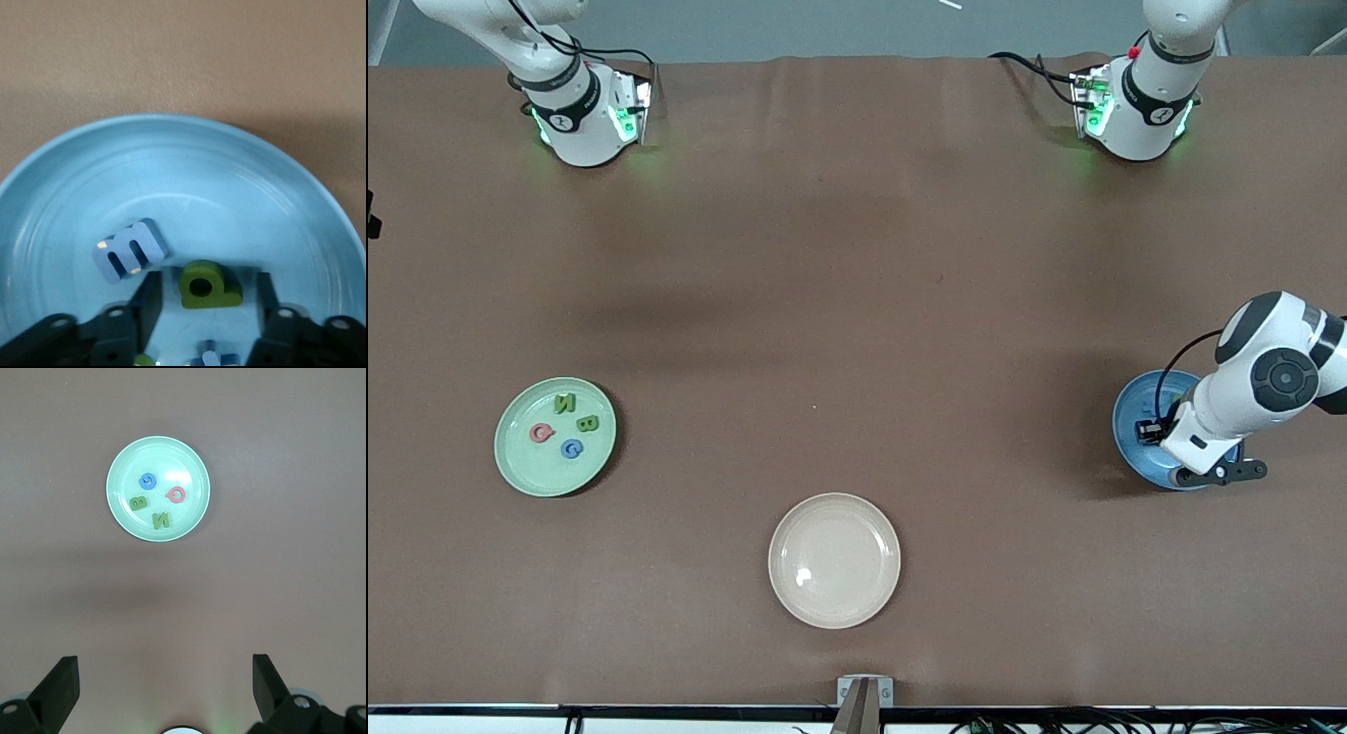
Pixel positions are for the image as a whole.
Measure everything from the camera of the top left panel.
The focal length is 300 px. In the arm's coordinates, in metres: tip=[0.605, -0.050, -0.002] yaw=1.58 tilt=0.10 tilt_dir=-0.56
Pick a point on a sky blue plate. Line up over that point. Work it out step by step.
Sky blue plate: at (232, 175)
Spot straight below the gripper: (208, 298)
Offset right in the picture ≈ 0.016 m
Offset up in the picture ≈ 0.069 m
Picture right, in the arm's axes = (cos(yaw), sin(yaw)) = (cos(1.58), sin(1.58)) = (-0.009, 1.000)
Picture up, in the arm's axes = (-sin(yaw), cos(yaw)) = (-1.000, -0.009)
Move = offset right × picture right + offset up × picture up = 0.016 × (-0.009, 1.000) + 0.069 × (-1.000, -0.009) = (-0.069, 0.015) m
Goal = tip + move = (0.605, -0.050) + (-0.069, 0.015) = (0.536, -0.035) m
Distance to move = √((-0.069)² + 0.015²) = 0.071 m
Lined up before the move (within 0.02 m)? 0.071 ≥ 0.02, so no
